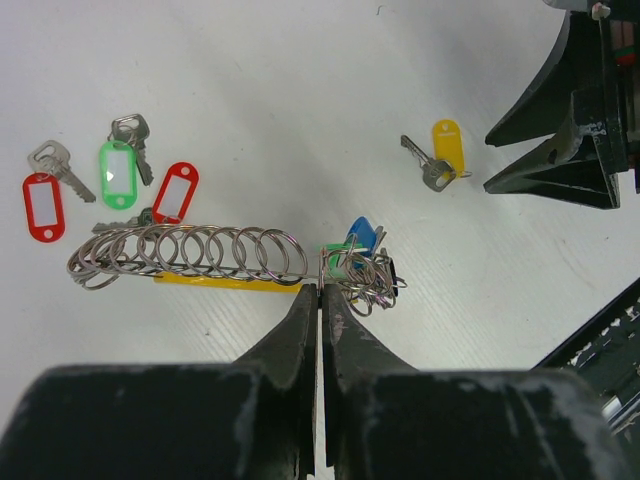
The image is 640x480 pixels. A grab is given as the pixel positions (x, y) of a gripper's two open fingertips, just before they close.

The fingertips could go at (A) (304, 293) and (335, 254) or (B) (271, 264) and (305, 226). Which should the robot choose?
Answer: B

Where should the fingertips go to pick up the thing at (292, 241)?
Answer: [[273, 262], [303, 228]]

